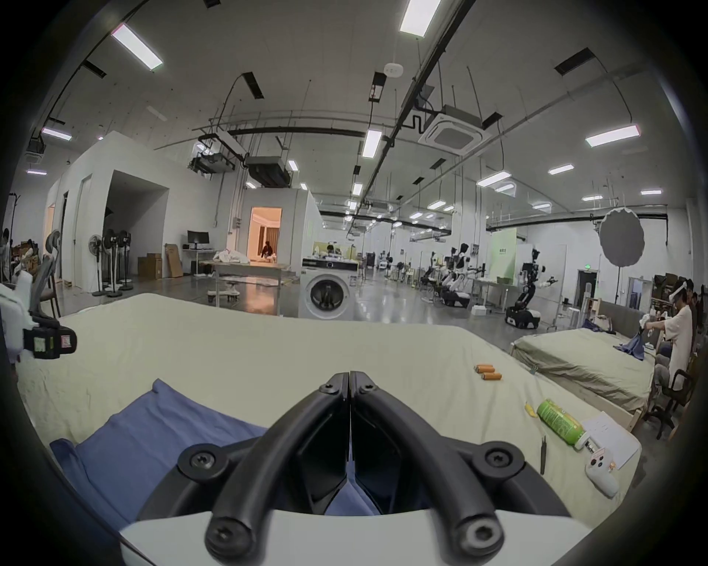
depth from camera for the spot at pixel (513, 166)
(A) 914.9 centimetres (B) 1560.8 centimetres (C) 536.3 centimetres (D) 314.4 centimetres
C
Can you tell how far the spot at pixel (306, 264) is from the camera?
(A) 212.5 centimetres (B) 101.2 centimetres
A
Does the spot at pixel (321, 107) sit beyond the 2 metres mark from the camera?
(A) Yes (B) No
A
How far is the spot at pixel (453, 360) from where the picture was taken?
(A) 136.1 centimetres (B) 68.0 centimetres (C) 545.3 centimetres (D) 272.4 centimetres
B
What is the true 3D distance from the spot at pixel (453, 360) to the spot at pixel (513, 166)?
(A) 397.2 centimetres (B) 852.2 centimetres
B
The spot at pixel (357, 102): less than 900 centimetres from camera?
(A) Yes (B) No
A
